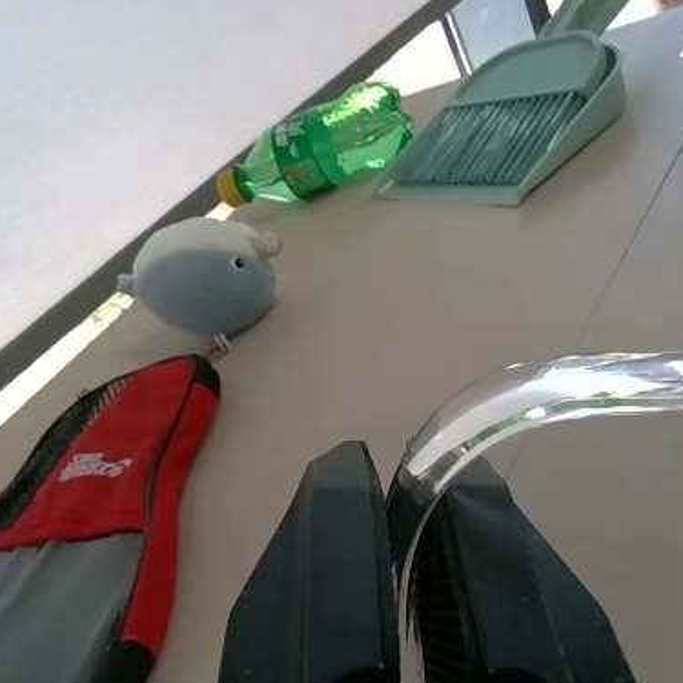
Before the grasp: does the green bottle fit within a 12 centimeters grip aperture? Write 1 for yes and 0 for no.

1

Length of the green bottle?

15.9 centimeters

